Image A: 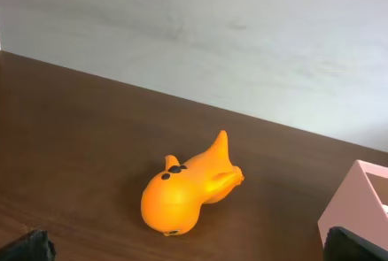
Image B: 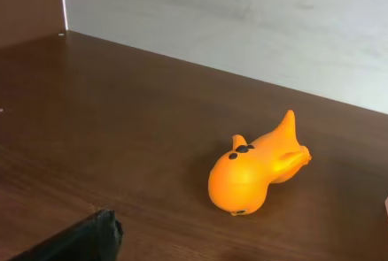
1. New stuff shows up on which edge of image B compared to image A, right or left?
left
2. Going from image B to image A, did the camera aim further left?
no
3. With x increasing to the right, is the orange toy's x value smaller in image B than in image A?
no
